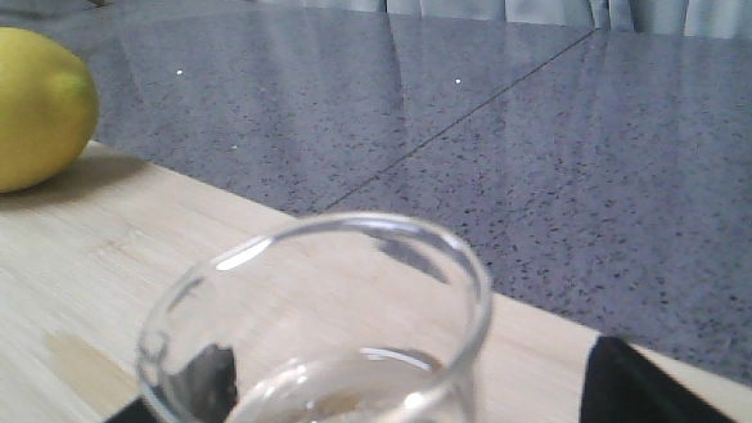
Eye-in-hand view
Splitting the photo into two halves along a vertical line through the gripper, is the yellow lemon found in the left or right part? left
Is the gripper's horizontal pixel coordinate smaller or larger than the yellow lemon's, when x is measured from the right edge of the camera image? smaller
